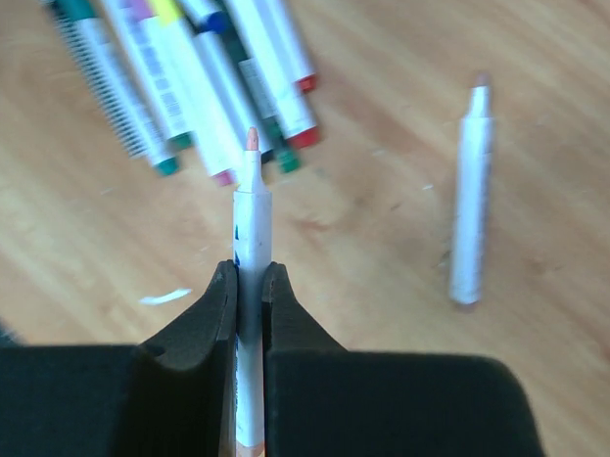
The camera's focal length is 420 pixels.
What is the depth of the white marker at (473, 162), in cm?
19.9
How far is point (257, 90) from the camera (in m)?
0.207
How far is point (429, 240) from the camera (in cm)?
21.0
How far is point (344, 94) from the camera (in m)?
0.206
